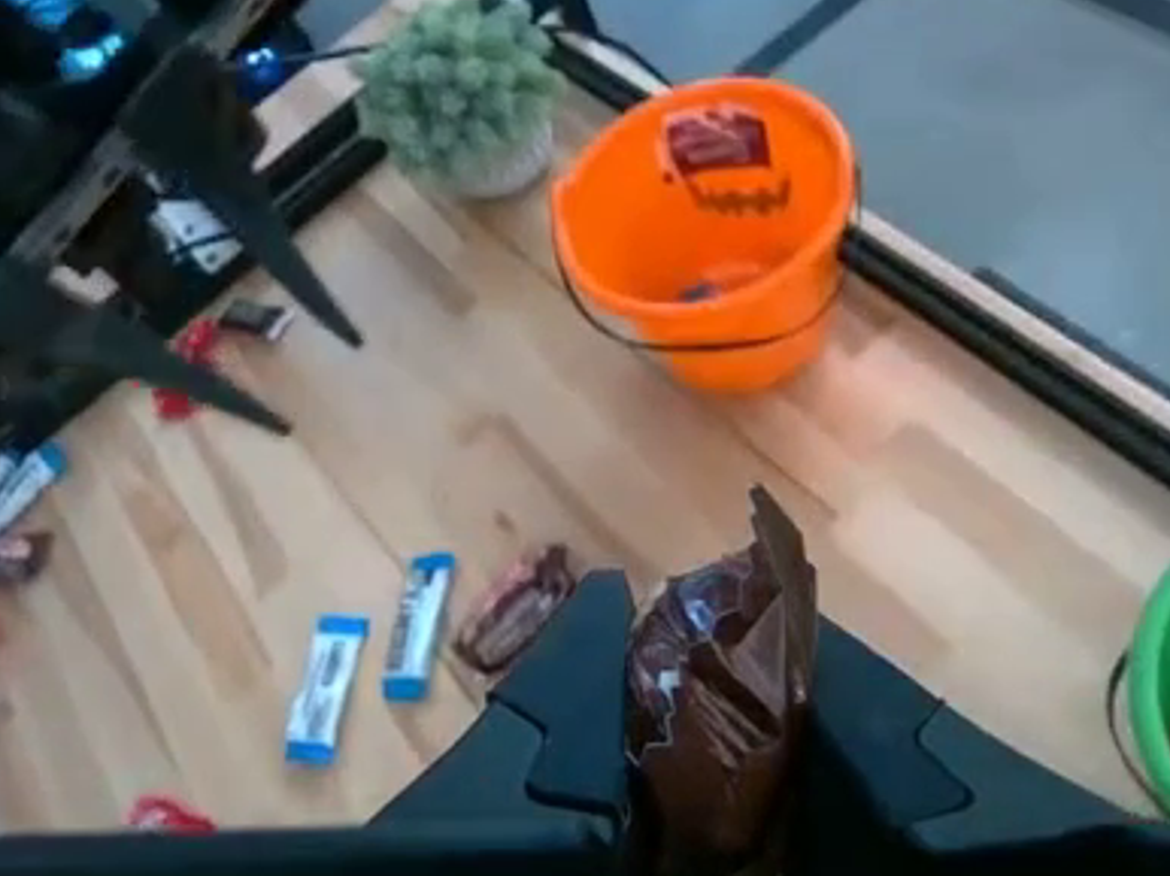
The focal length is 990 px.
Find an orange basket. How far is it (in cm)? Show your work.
Pixel: (707, 195)
Opposite edges: (704, 83), (704, 389)
Size in the image = 389 − 83 = 306 px
Physical size ≈ 17.0 cm
Distance from the camera = focal length × physical size ÷ size in the image = 990 × 17.0 ÷ 306 = 55.0 cm
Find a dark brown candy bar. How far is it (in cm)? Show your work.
Pixel: (534, 589)
Opposite edges: (467, 664), (565, 553)
Size in the image = √((565 − 467)² + (664 − 553)²) = 148 px
Physical size ≈ 8.3 cm
Distance from the camera = focal length × physical size ÷ size in the image = 990 × 8.3 ÷ 148 = 55.5 cm
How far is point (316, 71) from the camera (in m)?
0.802
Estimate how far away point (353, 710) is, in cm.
57.8
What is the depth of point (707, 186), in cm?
59.3
